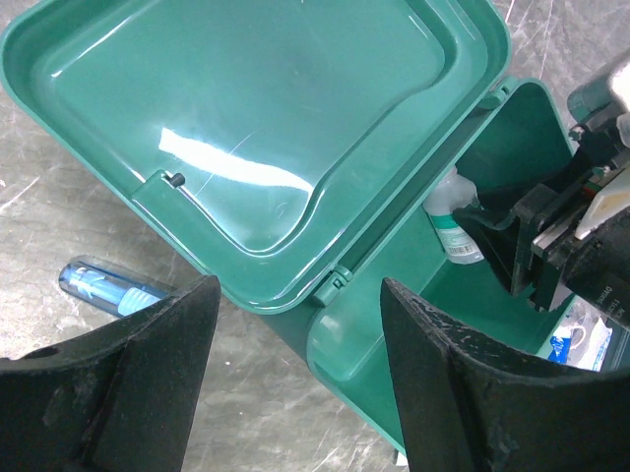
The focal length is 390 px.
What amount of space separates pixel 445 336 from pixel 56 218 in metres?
0.23

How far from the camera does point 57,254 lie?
23.0 centimetres

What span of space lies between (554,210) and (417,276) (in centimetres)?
18.0

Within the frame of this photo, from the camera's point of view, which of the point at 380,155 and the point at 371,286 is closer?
the point at 380,155

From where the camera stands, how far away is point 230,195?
185mm

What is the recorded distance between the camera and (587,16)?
0.44 metres

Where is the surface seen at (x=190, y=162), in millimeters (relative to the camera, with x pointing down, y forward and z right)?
(-35, 179, -58)

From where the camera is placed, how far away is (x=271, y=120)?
0.631ft

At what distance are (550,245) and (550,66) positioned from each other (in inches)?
13.14

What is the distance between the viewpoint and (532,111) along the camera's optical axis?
24.4 cm

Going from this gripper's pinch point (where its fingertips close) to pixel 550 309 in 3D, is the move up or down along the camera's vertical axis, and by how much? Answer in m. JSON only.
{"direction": "down", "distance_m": 0.025}

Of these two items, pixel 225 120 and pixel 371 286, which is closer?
pixel 225 120

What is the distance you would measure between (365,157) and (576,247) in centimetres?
11.2

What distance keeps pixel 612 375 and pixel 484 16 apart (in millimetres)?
240

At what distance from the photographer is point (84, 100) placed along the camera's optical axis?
0.534 feet

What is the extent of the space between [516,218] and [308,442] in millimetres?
251

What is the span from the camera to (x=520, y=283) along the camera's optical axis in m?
0.25

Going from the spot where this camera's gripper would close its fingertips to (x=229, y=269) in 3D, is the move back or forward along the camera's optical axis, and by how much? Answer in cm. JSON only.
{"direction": "forward", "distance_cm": 2.5}

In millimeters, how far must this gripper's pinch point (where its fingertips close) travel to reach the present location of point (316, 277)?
25

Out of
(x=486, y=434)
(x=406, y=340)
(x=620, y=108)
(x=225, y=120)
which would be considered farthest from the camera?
(x=225, y=120)

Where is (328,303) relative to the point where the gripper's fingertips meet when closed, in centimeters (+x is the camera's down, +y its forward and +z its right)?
(1.0, 2.1, 0.5)

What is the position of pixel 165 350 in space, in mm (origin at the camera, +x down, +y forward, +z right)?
(29, 99, -38)

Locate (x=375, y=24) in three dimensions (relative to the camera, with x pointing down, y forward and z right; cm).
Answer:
(-12.0, 21.4, 3.4)

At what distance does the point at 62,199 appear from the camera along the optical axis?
22.8 cm

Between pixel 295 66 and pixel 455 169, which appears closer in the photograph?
pixel 295 66

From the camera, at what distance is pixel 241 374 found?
0.969 feet

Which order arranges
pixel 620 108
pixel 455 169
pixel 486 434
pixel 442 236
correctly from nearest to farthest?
pixel 486 434 → pixel 620 108 → pixel 455 169 → pixel 442 236
